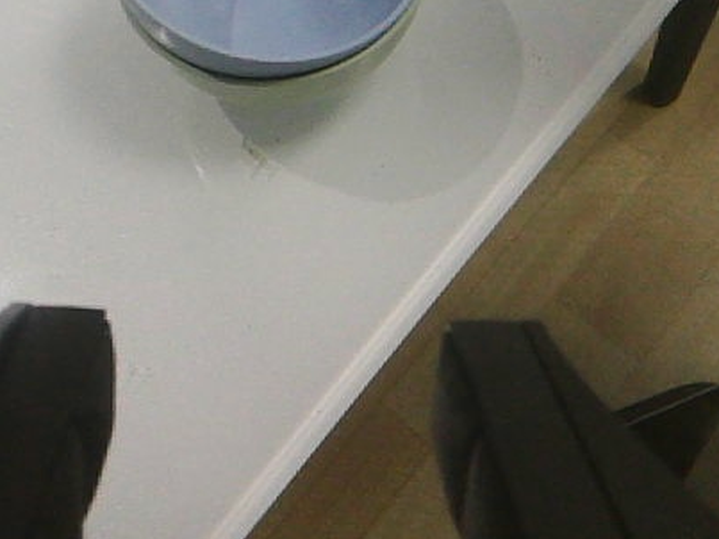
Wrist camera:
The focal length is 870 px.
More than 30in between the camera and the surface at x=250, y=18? Nope
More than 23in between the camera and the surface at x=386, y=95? Nope
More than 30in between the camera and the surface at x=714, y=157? Yep
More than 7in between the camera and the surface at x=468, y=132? Yep
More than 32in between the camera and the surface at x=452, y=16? Nope
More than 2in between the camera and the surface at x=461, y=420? Yep
